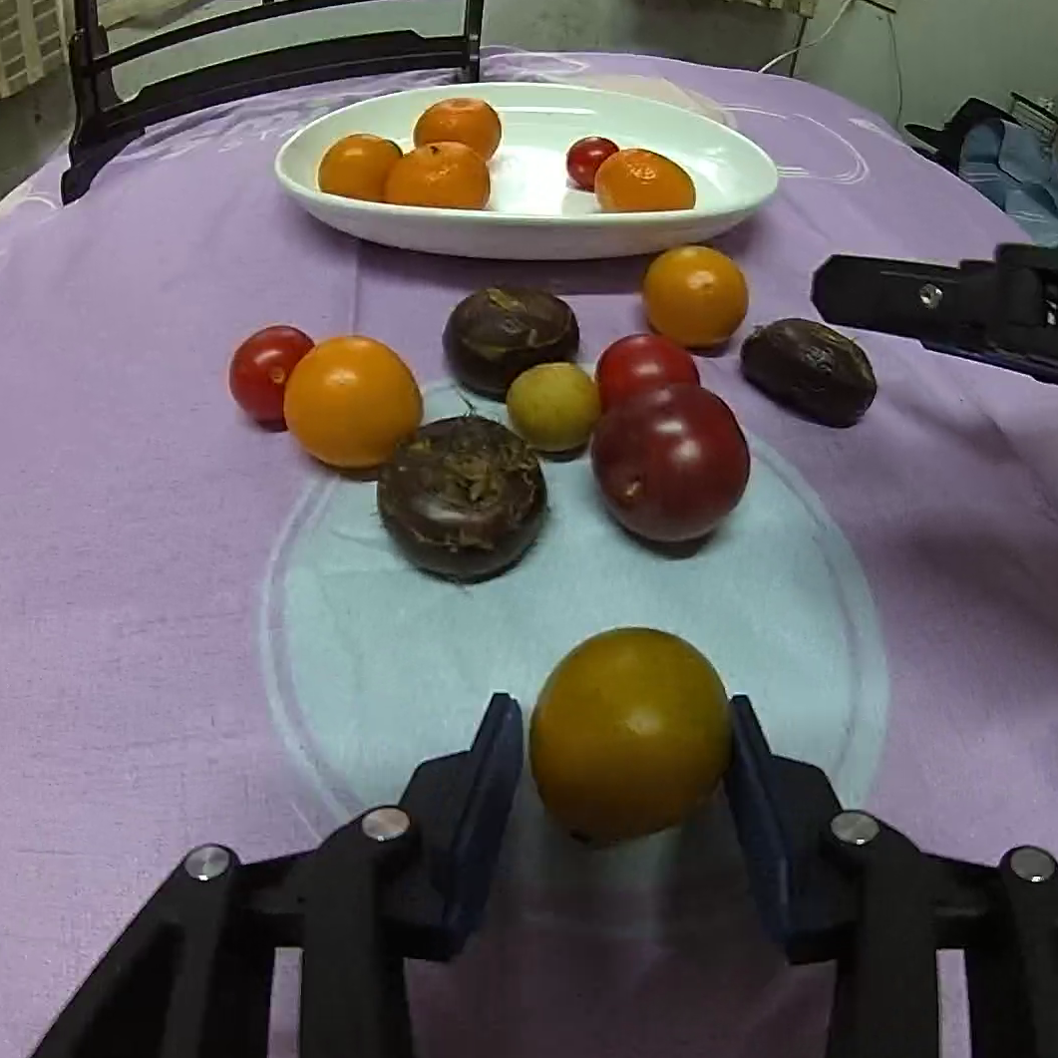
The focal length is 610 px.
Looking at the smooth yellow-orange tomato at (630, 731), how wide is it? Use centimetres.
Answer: About 3.5 cm across.
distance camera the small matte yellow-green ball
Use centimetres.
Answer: About 16.0 cm.
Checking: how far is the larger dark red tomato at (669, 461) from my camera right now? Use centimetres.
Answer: The larger dark red tomato at (669, 461) sits about 13.8 cm away.
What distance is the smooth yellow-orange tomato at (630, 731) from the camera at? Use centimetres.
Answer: Depth: 9.7 cm.
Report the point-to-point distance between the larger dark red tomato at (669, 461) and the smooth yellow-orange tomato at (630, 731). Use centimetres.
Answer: Roughly 6.5 cm in a straight line.
